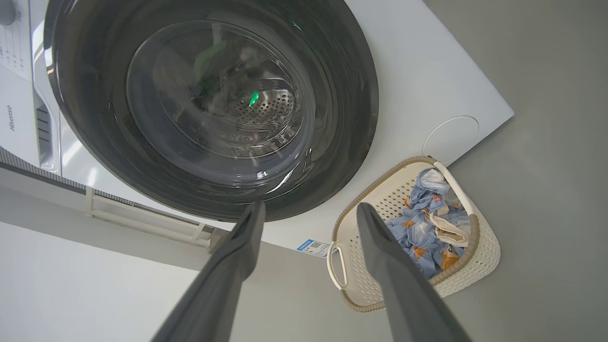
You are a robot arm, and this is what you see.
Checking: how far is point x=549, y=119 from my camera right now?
About 15.1 inches from the camera.

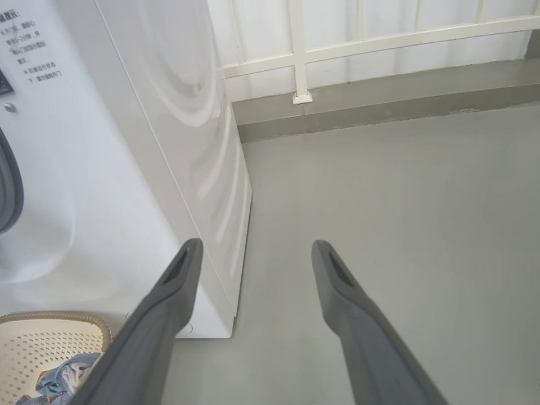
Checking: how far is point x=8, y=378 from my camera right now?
About 17.0 inches from the camera.

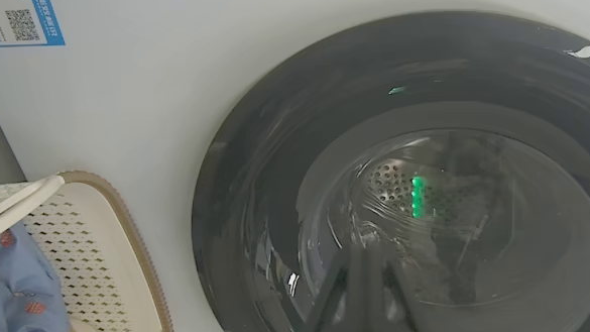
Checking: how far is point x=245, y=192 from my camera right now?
About 17.2 inches from the camera.

